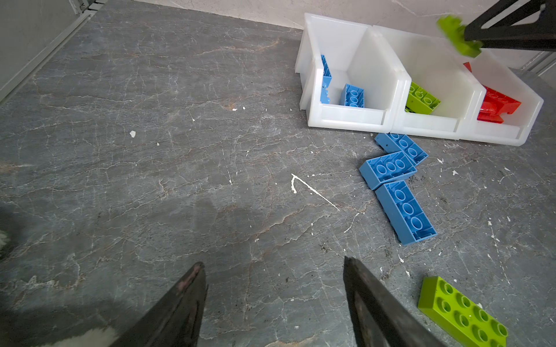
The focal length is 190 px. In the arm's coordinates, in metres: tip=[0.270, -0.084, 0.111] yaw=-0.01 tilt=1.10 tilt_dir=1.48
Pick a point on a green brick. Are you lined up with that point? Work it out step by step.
Green brick: pixel (446, 306)
Going straight down, the gripper lands at: (259, 295)
Gap right in the picture ≈ 0.169 m
Gap up in the picture ≈ -0.009 m
Picture right, in the arm's axes = (cos(yaw), sin(yaw)) = (cos(-0.01), sin(-0.01)) = (1.000, -0.010)
Picture up, in the arm's axes = (-sin(yaw), cos(yaw)) = (0.010, 1.000)
Move = gap right * picture right + gap up * picture up = 0.169 * (1.000, -0.010) + (-0.009) * (0.010, 1.000) = (0.169, -0.011) m
Goal = tip + move = (0.270, -0.084) + (0.169, -0.011) = (0.439, -0.095) m
Length of the move = sqrt(0.169^2 + (-0.011)^2) = 0.169 m
Lined up (within 0.02 m)? 0.169 >= 0.02, so no
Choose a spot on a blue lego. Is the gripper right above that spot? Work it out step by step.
Blue lego: pixel (412, 225)
Going straight down, the gripper lands at: (259, 295)
Gap right in the picture ≈ 0.160 m
Gap up in the picture ≈ 0.059 m
Picture right, in the arm's axes = (cos(yaw), sin(yaw)) = (cos(-0.01), sin(-0.01)) = (1.000, -0.010)
Picture up, in the arm's axes = (-sin(yaw), cos(yaw)) = (0.010, 1.000)
Move = gap right * picture right + gap up * picture up = 0.160 * (1.000, -0.010) + 0.059 * (0.010, 1.000) = (0.161, 0.057) m
Goal = tip + move = (0.270, -0.084) + (0.161, 0.057) = (0.431, -0.027) m
Length of the move = sqrt(0.161^2 + 0.057^2) = 0.171 m
Lined up (within 0.02 m)? 0.171 >= 0.02, so no
